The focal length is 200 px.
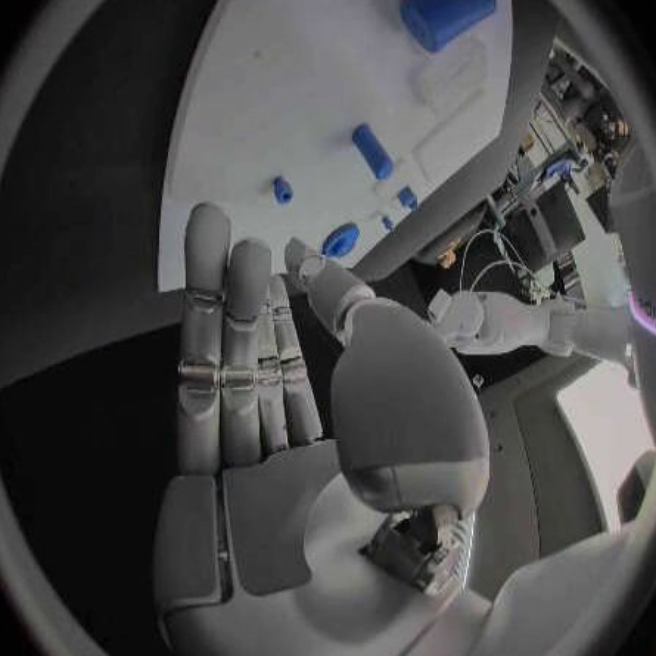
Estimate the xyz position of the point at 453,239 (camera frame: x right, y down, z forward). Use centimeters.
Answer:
(99.6, -56.0, 133.8)

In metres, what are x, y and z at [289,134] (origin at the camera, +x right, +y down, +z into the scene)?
(-0.025, -0.105, 0.109)

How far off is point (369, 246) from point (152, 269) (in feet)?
1.239

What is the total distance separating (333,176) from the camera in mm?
170

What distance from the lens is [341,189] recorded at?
195mm

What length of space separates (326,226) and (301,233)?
0.125 ft

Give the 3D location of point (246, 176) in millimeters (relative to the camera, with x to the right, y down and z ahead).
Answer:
(-58, -88, 120)

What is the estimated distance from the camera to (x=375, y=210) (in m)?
0.276

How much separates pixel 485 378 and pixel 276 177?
3281mm

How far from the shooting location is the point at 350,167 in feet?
0.556

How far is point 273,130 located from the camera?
0.100 m

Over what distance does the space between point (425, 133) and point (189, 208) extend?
9.54 inches

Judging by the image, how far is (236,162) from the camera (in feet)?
0.347

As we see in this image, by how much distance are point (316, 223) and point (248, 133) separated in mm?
140

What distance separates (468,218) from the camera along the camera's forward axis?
3.847ft

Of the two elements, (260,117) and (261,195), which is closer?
(260,117)

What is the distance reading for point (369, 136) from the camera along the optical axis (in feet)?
0.404

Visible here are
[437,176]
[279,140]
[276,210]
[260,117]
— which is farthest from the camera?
[437,176]

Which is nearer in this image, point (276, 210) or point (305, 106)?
point (305, 106)

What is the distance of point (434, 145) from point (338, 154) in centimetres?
13.9

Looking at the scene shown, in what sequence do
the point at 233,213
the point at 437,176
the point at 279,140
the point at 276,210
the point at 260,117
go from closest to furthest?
the point at 260,117 < the point at 279,140 < the point at 233,213 < the point at 276,210 < the point at 437,176

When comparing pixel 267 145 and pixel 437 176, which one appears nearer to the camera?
pixel 267 145

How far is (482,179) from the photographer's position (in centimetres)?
36.5
